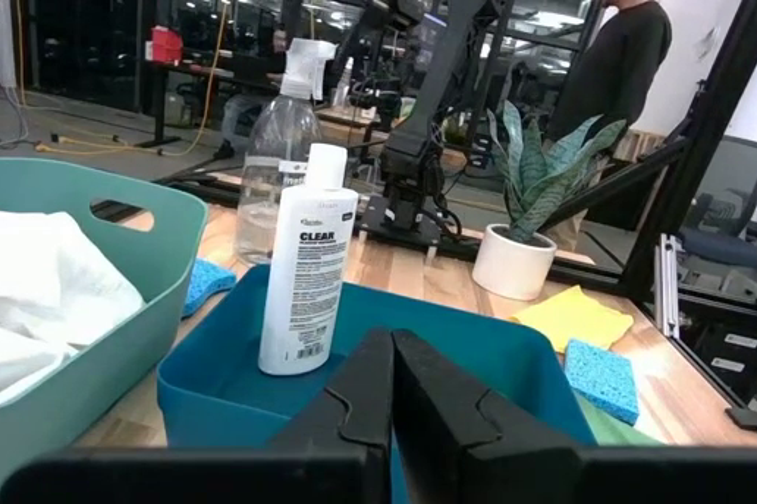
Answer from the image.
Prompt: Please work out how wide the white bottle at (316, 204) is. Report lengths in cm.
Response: approximately 5.4 centimetres

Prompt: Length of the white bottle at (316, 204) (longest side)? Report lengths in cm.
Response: approximately 18.0 centimetres

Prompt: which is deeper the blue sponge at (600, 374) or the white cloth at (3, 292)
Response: the blue sponge

